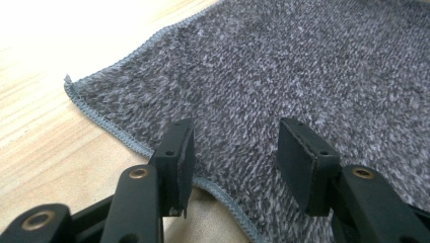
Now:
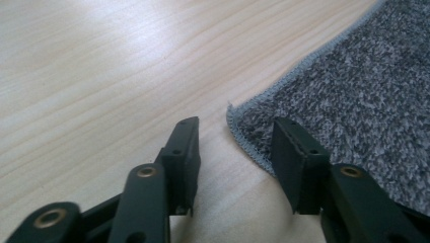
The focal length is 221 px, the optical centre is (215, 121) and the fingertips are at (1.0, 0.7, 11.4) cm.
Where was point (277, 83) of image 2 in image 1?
[128, 54]
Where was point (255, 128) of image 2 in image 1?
[97, 94]
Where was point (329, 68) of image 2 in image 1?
[177, 37]
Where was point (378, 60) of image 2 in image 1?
[226, 30]
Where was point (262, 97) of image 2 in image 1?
[110, 68]
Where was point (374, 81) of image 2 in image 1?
[218, 46]
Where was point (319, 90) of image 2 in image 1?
[165, 55]
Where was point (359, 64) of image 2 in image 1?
[209, 34]
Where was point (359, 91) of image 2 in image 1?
[204, 55]
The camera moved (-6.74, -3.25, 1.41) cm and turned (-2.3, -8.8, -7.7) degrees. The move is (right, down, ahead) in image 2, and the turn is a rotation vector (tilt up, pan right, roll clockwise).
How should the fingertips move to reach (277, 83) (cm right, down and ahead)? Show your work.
Match in image 1: (128, 54)
Lens distortion: small
Without the rotation = (128, 54) rotated by (2.3, 8.8, 7.7) degrees = (174, 39)
Disparity in x = 174 - 277 = -103 px
Pixels from centre = 174 - 215 = -41 px
Depth = (focal length × move right - pixels from centre × move ahead) / disparity = (221 × (-6.74) - (-41) × 1.41) / (-103) = (-1489.54 - (-57.81)) / (-103) = -1431.73 / (-103) = 13.9 cm
Right of the camera = (x - centre x) × depth / focal length = (277 - 215) × 13.9 / 221 = 3.9 cm
Down from the camera = (y - centre y) × depth / focal length = (83 - 121) × 13.9 / 221 = -2.4 cm
Offset = (right, down, depth) - fingertips = (3.9, -2.4, 13.9) - (1.0, 0.7, 11.4) = (2.9, -3.1, 2.5) cm
Is that point where the fingertips would close? no
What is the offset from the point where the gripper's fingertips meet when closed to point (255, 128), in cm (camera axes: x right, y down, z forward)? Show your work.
Match in image 1: (97, 94)
Lens distortion: small
Without the rotation = (97, 94) rotated by (2.3, 8.8, 7.7) degrees = (142, 74)
Disparity in x = 142 - 255 = -113 px
Pixels from centre = 142 - 215 = -73 px
Depth = (focal length × move right - pixels from centre × move ahead) / disparity = (221 × (-6.74) - (-73) × 1.41) / (-113) = (-1489.54 - (-102.93)) / (-113) = -1386.61 / (-113) = 12.3 cm
Right of the camera = (x - centre x) × depth / focal length = (255 - 215) × 12.3 / 221 = 2.2 cm
Down from the camera = (y - centre y) × depth / focal length = (128 - 121) × 12.3 / 221 = 0.4 cm
Offset = (right, down, depth) - fingertips = (2.2, 0.4, 12.3) - (1.0, 0.7, 11.4) = (1.2, -0.3, 0.9) cm
Is that point where the fingertips would close? maybe
